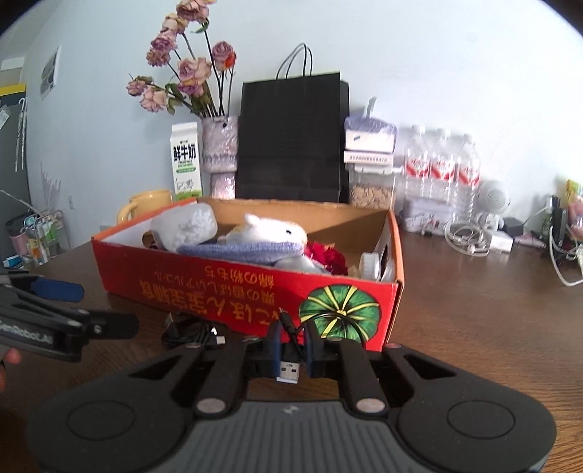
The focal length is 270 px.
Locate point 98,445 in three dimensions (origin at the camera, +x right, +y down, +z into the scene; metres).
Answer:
(-0.038, 0.036, 0.034)

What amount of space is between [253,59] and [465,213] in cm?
68.4

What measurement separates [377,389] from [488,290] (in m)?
0.331

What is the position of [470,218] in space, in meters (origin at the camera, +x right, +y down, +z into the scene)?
(0.423, -0.105, 0.536)

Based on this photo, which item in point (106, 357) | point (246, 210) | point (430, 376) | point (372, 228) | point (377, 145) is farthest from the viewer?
point (377, 145)

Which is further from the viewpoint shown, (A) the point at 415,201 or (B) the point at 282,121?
(B) the point at 282,121

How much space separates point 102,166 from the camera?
3.257 feet

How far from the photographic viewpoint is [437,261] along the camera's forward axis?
0.376 m

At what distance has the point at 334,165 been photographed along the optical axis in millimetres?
539

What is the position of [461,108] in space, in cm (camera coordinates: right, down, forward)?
(39.8, -36.5, 46.9)

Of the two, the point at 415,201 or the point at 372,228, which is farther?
the point at 415,201

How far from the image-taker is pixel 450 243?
44.5cm

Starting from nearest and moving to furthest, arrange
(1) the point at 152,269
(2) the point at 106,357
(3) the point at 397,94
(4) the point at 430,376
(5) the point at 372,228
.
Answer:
(4) the point at 430,376
(2) the point at 106,357
(1) the point at 152,269
(5) the point at 372,228
(3) the point at 397,94

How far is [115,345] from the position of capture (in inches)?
7.94

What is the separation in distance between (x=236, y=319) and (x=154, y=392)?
167 mm

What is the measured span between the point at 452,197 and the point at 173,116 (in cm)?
87.7

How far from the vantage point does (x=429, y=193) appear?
0.542 m

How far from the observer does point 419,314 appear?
0.253 m

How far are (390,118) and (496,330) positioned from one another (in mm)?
528

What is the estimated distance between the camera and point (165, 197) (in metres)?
0.482

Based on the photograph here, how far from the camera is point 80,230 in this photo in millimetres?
1270

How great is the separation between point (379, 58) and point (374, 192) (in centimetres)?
35.3

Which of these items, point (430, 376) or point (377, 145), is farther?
point (377, 145)
